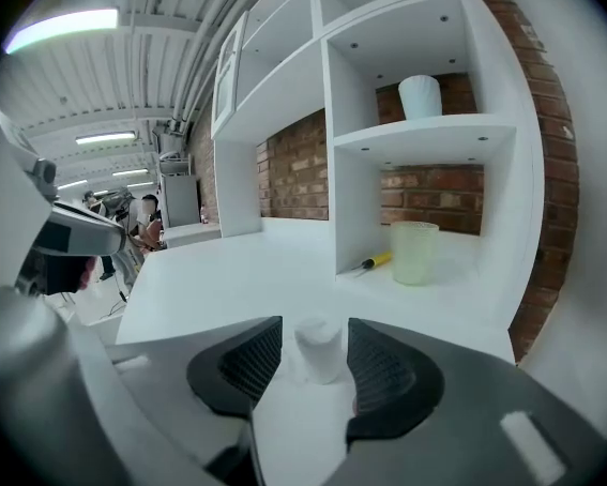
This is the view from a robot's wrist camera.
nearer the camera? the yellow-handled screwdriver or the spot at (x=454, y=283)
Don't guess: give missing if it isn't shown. spot at (x=454, y=283)
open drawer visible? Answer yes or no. no
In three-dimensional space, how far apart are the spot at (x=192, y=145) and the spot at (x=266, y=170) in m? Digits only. 2.962
